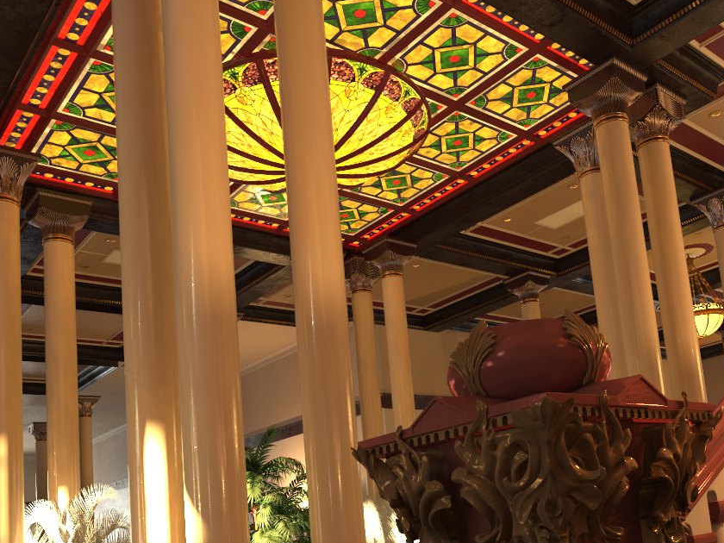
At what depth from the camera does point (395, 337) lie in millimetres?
11835

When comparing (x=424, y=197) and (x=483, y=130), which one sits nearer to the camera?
(x=483, y=130)

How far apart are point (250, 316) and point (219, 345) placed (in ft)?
37.6

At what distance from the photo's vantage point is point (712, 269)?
1591 centimetres

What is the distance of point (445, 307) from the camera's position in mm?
16940

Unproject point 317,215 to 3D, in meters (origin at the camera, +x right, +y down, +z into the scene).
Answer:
(-0.29, -0.36, 5.20)

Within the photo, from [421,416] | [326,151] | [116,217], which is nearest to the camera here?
[421,416]

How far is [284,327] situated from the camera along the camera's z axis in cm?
1785

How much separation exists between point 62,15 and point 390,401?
34.7 feet

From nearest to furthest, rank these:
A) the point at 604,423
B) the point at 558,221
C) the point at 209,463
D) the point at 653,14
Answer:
1. the point at 604,423
2. the point at 209,463
3. the point at 653,14
4. the point at 558,221

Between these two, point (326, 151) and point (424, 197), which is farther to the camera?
point (424, 197)

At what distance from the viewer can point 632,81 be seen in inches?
326

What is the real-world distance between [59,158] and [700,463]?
32.1 feet

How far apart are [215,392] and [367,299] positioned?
8.52 metres

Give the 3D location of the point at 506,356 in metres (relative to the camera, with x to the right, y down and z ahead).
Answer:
(0.24, 0.14, 1.21)

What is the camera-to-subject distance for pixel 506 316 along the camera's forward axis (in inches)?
713

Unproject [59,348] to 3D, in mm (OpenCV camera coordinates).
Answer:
(-3660, 966, 9517)

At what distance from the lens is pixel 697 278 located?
1479 cm

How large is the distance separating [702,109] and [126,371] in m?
7.99

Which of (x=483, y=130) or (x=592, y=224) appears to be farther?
(x=483, y=130)

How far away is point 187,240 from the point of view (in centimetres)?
461

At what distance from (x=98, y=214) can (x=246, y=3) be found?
444 cm

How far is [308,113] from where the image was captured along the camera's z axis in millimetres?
5451
